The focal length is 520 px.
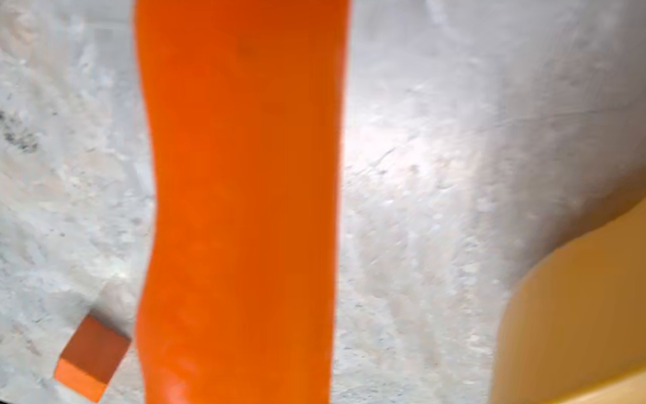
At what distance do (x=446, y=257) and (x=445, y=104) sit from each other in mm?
53

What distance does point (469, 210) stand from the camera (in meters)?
0.17

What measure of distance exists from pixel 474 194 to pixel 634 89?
4.4 cm

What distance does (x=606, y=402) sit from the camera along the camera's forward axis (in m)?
0.10

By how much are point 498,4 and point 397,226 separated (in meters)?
0.07

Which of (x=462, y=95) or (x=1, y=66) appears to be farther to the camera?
(x=1, y=66)

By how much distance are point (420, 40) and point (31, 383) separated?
1.152 ft

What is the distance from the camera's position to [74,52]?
0.562 feet

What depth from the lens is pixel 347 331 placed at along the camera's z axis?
0.729ft

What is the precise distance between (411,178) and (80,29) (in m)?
0.12

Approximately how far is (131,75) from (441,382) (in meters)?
0.17

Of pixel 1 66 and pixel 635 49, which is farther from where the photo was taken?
pixel 1 66

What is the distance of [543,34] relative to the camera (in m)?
0.14

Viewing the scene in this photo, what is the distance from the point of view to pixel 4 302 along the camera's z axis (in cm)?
28.2

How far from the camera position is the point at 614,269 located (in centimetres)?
13.2

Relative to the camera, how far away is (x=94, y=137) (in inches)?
7.52

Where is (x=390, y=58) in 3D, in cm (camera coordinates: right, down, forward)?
(1.6, -3.4, 15.2)

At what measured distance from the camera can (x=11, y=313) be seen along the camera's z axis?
0.29m

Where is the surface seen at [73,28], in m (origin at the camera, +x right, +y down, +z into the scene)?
(-0.082, -0.053, 0.166)

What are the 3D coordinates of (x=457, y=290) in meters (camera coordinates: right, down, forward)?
(0.046, 0.031, 0.195)
